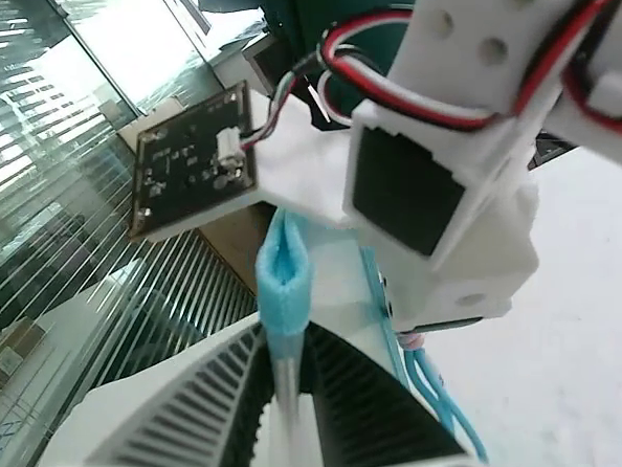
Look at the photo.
Input: What's the depth of the spot at pixel (x=198, y=208) in this frame? Answer in a sentence.
Output: From the lens, the spot at pixel (x=198, y=208) is about 134 millimeters away.
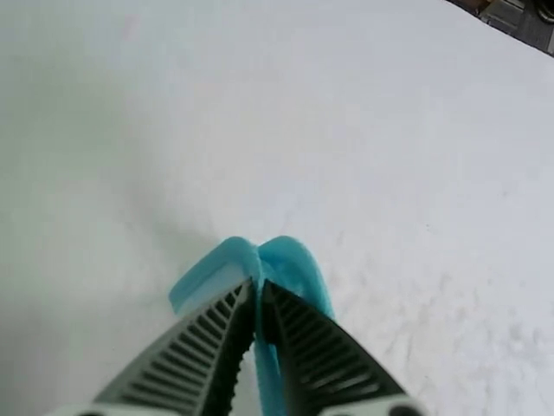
Input: What's the depth of the spot at pixel (x=417, y=191) in this frame? Answer in a sentence.
Output: From the lens, the spot at pixel (x=417, y=191) is about 325 millimeters away.
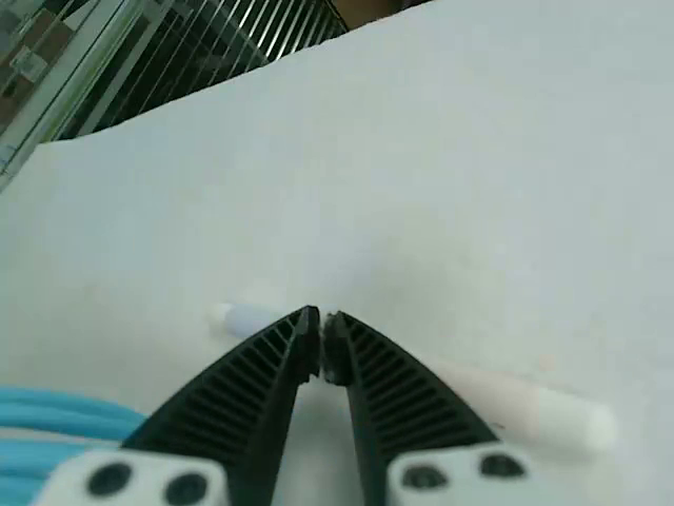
Input: What's the depth of the spot at pixel (x=548, y=296) in this frame? Answer in a sentence.
Output: From the lens, the spot at pixel (x=548, y=296) is about 154 millimeters away.
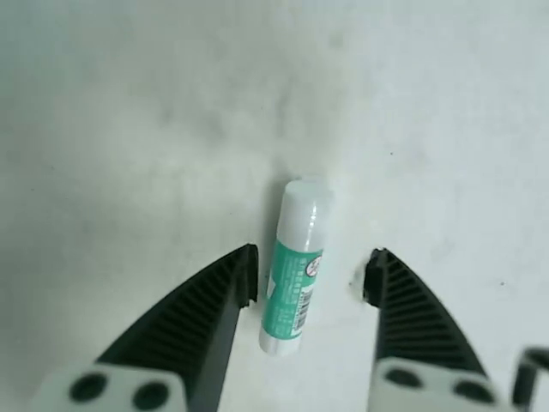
Input: What's the depth of the spot at pixel (x=88, y=285) in this frame? Answer in a sentence.
Output: From the lens, the spot at pixel (x=88, y=285) is about 201 millimeters away.
